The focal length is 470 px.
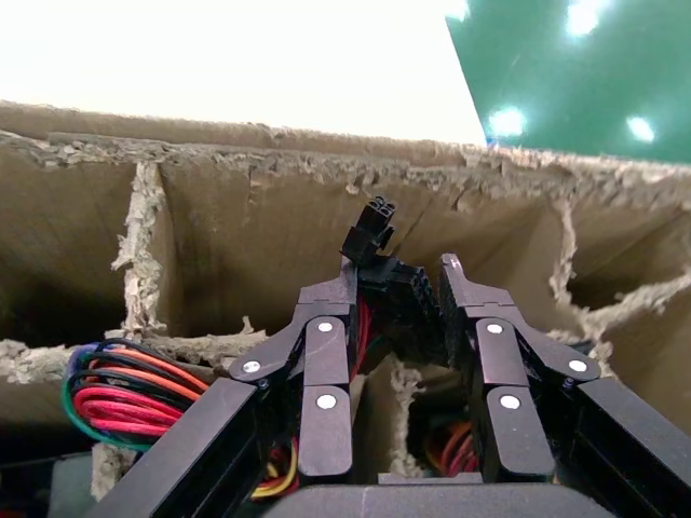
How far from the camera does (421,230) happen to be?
0.235 meters

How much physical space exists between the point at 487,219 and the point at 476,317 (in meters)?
0.131

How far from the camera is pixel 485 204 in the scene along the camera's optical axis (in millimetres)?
220

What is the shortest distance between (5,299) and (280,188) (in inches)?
7.02

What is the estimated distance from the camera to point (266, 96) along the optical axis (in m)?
0.501

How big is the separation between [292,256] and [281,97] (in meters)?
0.311

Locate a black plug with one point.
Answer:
(369, 229)

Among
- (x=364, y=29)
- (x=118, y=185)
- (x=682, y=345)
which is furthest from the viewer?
(x=364, y=29)

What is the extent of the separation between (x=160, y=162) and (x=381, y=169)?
0.086 meters

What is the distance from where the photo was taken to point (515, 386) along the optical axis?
0.086m

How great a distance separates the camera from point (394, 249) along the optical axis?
24.9 centimetres

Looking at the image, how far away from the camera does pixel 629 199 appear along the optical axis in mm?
228

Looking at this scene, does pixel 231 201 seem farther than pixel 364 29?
No

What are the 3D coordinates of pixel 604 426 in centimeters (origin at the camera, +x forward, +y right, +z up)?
(8.0, 4.5, -2.9)

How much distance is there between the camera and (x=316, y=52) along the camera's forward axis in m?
0.548

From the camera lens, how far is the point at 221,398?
0.283 ft

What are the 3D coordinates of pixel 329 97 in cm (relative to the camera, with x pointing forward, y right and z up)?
(52.0, -1.7, 17.7)

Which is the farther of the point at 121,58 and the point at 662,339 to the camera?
the point at 121,58
